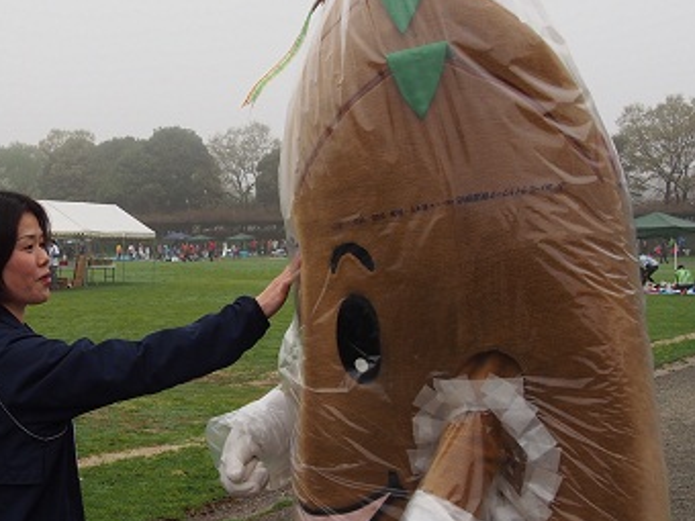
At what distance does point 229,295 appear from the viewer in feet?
90.5

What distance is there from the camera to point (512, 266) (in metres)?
2.24

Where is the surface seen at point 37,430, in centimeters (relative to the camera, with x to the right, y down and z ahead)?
(-74, 41, 233)

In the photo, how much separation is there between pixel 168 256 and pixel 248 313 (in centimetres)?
7112

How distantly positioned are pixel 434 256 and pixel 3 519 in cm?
120

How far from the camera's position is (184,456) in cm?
806

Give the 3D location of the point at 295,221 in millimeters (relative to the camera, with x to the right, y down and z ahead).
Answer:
(-129, -95, 2471)

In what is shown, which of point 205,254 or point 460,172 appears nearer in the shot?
point 460,172

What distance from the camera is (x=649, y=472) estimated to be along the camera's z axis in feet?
7.82

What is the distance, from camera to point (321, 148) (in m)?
2.38

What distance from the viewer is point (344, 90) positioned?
2.36 meters

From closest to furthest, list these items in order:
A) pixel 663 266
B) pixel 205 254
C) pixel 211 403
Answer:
pixel 211 403, pixel 663 266, pixel 205 254

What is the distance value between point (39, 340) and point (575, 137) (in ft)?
4.33

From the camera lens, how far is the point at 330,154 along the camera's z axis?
7.76 feet

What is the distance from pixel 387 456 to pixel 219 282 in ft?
107

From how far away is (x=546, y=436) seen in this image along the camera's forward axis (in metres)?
2.26

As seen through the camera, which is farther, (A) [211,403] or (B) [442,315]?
(A) [211,403]

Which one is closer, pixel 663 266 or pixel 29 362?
pixel 29 362

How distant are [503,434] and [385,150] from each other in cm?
68

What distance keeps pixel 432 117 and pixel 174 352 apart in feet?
2.52

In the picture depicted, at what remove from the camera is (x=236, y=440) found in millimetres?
2577

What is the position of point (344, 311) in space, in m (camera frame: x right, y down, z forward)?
(-0.01, 0.12, 2.34)

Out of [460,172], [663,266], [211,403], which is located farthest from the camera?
[663,266]
